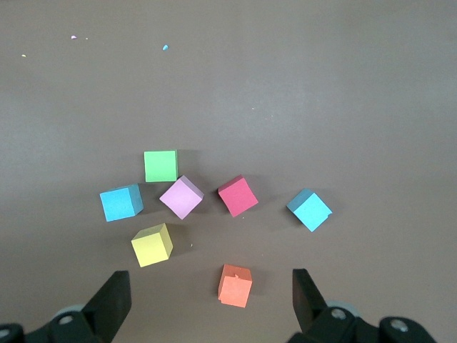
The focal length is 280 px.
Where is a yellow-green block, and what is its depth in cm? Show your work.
Position in the image: (153, 246)
Endpoints: (147, 229), (158, 261)
Size in the image = √((158 - 147)² + (261 - 229)²) = 34 px
True size ≈ 7.2 cm
Depth = focal length × true size / size in the image = 280 × 7.2 / 34 = 59.3 cm
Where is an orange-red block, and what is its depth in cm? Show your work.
Position in the image: (235, 284)
Endpoints: (231, 304), (239, 266)
Size in the image = √((239 - 231)² + (304 - 266)²) = 39 px
True size ≈ 7.9 cm
Depth = focal length × true size / size in the image = 280 × 7.9 / 39 = 56.7 cm
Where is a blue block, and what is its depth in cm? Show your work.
Position in the image: (123, 203)
Endpoints: (103, 207), (141, 198)
Size in the image = √((141 - 103)² + (207 - 198)²) = 39 px
True size ≈ 7.9 cm
Depth = focal length × true size / size in the image = 280 × 7.9 / 39 = 56.7 cm
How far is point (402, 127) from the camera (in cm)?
60.6
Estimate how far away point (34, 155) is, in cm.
58.6
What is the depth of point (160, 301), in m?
0.636
